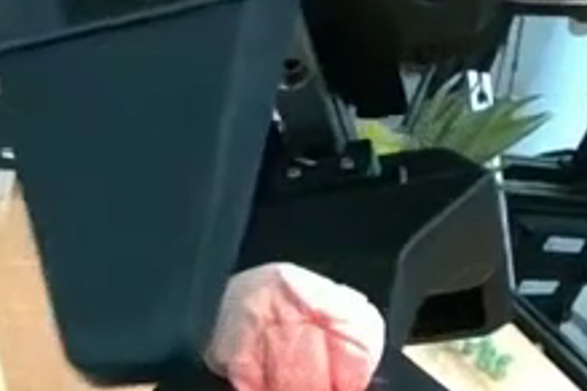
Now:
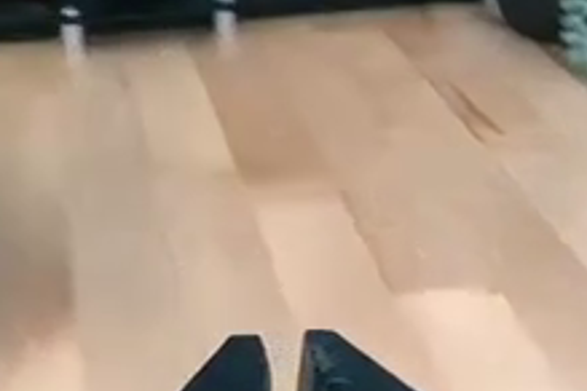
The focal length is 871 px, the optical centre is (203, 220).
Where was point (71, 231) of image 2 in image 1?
out of view
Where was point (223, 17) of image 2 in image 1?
[5, 177]
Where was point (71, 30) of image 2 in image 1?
out of view
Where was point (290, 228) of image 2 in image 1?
out of view
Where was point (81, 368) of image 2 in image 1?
out of view
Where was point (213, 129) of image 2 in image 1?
out of view
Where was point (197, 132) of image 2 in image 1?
out of view
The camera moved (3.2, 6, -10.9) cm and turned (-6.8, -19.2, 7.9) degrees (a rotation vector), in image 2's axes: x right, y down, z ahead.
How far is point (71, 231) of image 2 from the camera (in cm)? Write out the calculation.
Match in image 1: out of view, so can't triangulate
Estimated depth: about 42.7 cm
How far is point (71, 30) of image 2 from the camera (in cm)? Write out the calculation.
Match in image 1: out of view, so can't triangulate
Estimated depth: about 58.4 cm
